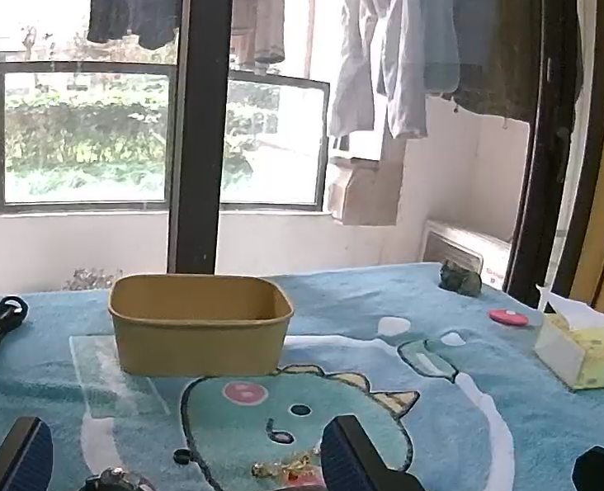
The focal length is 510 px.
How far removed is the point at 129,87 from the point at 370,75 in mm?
957

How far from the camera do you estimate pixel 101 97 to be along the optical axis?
1.89 metres

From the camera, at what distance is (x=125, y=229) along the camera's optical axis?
1.97 meters

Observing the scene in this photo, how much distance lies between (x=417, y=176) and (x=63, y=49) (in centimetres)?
172.9

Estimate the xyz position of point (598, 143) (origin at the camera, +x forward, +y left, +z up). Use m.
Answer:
(1.004, -0.687, 0.237)

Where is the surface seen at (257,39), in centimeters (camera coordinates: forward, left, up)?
(122.3, 9.2, 52.5)

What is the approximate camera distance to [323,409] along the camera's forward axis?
396 mm

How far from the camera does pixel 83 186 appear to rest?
1.95m

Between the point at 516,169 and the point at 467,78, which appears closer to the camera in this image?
the point at 467,78

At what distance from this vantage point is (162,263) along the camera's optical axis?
206.5 cm

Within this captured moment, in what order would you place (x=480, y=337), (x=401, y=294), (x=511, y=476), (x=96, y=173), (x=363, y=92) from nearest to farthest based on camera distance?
(x=511, y=476) < (x=480, y=337) < (x=401, y=294) < (x=363, y=92) < (x=96, y=173)

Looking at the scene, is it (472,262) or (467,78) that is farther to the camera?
(472,262)

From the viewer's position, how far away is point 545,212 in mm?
1114

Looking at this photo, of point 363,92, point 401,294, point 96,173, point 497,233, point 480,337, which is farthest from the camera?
point 497,233

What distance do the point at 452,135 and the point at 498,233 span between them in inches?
21.19

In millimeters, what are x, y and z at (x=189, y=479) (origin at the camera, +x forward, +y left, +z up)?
(292, 67, -148)

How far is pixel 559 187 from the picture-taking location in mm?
1101

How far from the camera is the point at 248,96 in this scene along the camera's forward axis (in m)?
2.22

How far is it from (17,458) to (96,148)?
80.68 inches

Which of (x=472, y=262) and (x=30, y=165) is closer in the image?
(x=30, y=165)

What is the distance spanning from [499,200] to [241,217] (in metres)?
1.31

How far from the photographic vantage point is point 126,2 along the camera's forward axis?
51.35 inches

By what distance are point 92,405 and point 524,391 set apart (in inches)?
15.41
